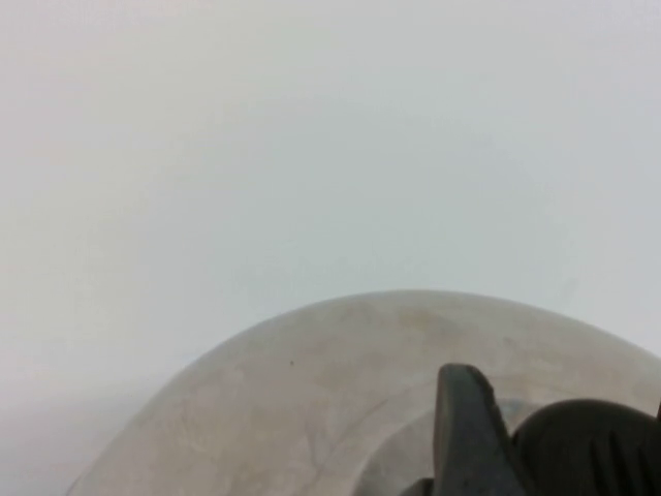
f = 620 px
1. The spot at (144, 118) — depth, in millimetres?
roughly 344 mm
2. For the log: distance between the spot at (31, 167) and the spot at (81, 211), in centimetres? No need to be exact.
roughly 3 cm
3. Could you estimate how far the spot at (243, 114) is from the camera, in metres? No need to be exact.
roughly 0.36 m
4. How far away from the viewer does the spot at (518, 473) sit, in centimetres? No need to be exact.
roughly 8 cm
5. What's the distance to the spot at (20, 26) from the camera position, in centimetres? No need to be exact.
roughly 31 cm
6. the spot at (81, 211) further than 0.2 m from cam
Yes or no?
yes
